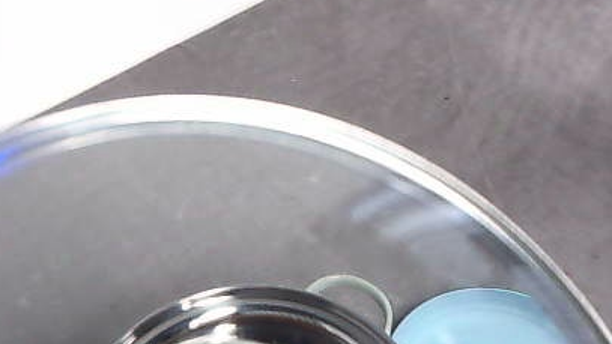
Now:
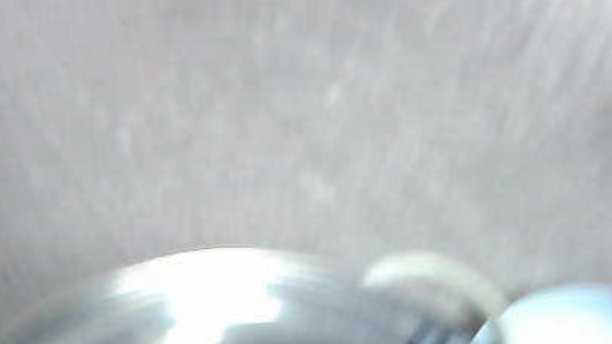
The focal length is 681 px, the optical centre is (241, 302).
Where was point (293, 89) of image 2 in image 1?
[293, 167]
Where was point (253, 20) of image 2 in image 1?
hidden
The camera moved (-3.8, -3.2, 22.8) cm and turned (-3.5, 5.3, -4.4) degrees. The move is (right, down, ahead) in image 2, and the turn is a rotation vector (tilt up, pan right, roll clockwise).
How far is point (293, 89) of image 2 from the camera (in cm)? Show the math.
Same point in image 1: (293, 167)
Lens distortion: small
With the camera's turn undone = (293, 167) rotated by (3.5, -5.3, 4.4) degrees = (242, 126)
Parallax in x = 242 − 293 = -51 px
Pixels from centre = 242 − 241 = 1 px
Depth = (focal length × move right − pixels from centre × move ahead) ÷ parallax = (681 × (-3.8) − 1 × 22.8) ÷ (-51) = (-2587.8 − 22.8) ÷ (-51) = -2610.6 ÷ (-51) = 51.2 cm
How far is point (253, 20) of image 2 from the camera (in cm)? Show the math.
Same point in image 1: hidden, so can't triangulate
Depth ≈ 55.0 cm
